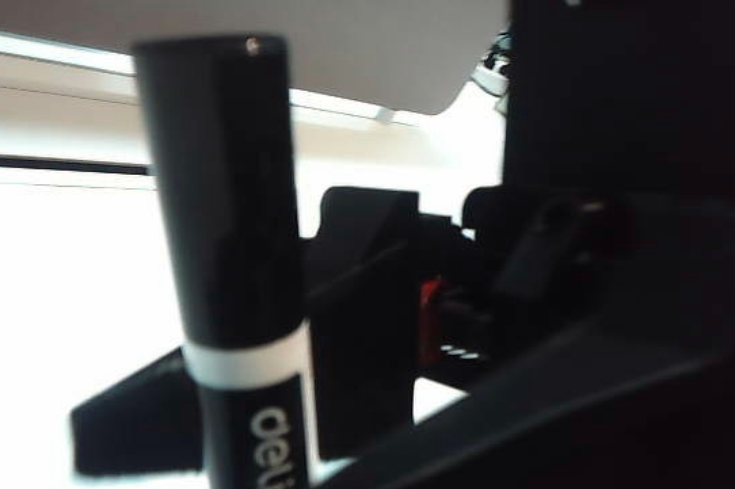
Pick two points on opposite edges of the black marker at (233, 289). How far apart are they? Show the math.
Actual span ≈ 1.3 cm
Endpoints: (179, 297), (302, 280)
Span in the image = √((302 − 179)² + (297 − 280)²) = 124 px
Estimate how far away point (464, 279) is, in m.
0.143
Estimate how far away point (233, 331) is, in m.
0.063
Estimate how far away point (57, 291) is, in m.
0.305
